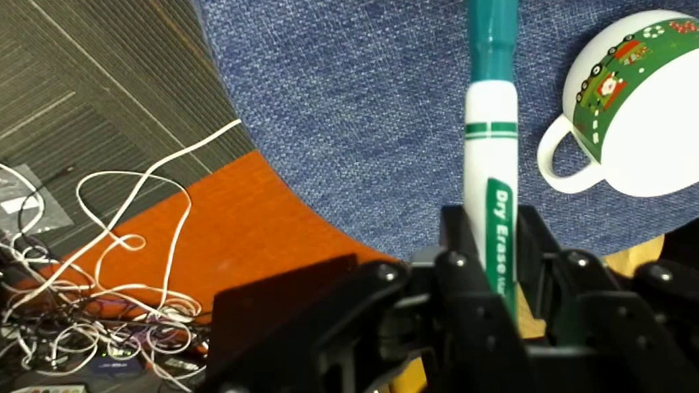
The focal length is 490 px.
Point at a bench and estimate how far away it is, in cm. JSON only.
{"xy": [339, 89], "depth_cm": 35.7}
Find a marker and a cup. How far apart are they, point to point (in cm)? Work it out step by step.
Marker: at (491, 106), depth ≈ 15.9 cm
Cup: at (689, 120), depth ≈ 33.9 cm
Difference across the image ≈ 17.1 cm
Depth difference = 33.9 - 15.9 = 18.0 cm
Straight-line distance = sqrt(difference across the image^2 + depth difference^2) = sqrt(17.1^2 + 18.0^2) = 24.8 cm
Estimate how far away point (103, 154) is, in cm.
121.6
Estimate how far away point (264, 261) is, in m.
1.50
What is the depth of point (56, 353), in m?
1.56
